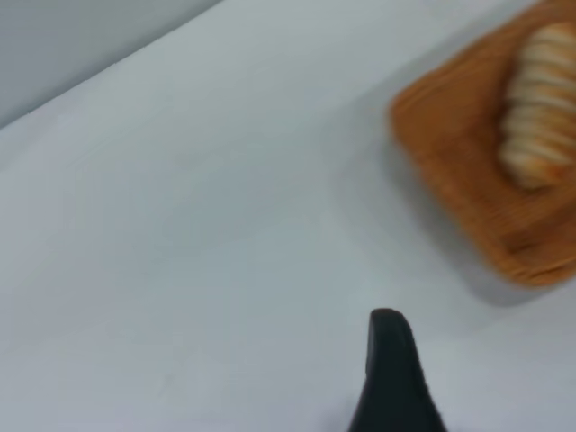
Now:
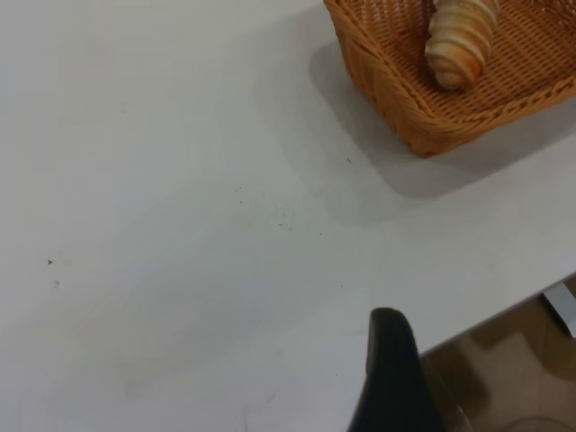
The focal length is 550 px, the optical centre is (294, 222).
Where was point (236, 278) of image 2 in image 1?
[327, 398]
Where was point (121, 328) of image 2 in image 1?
out of view
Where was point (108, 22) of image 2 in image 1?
[190, 126]
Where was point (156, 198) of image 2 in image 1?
[249, 316]
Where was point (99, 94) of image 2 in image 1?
[190, 208]
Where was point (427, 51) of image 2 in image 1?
[506, 158]
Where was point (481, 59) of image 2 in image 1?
[566, 164]
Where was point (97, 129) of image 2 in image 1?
[192, 245]
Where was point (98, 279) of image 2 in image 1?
[208, 399]
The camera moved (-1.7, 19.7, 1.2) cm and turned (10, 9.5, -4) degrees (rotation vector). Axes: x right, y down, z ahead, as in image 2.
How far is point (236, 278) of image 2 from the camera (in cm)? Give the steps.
Same point in image 1: (327, 398)
Lens distortion: small
With the camera's turn undone = (327, 398) rotated by (-10, -9.5, 4) degrees = (217, 512)
Parallax in y = 512 - 278 = 234 px
Pixels from centre = 512 - 222 = 290 px
Depth = (focal length * move down - pixels from centre * move ahead) / parallax = (550 * 19.7 - 290 * 1.2) / 234 = (10835 - 348) / 234 = 10487 / 234 = 44.8 cm
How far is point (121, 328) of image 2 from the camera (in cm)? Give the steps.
Same point in image 1: out of view, so can't triangulate
Depth ≈ 43.1 cm
